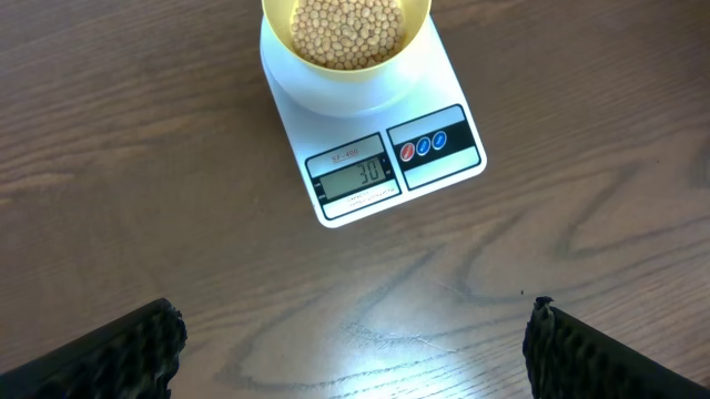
Operator: In the gripper's own coordinates, how far up or down is the yellow bowl at pixel (x=280, y=20) from its approach axis (millimetres)? Number only. Count down as positive.
Robot: -74
Operator: By how much, and which way, is the white scale at pixel (x=385, y=149) off to the side of the gripper (millimetres)? Number only. Count right as positive.
Robot: 24
Operator: Should the jaws be shifted right to match up with the yellow bowl at pixel (x=280, y=20)?
Robot: No
Operator: What's the remaining forward stroke to the yellow bowl at pixel (x=280, y=20) (millimetres)? Number only.
Robot: 231
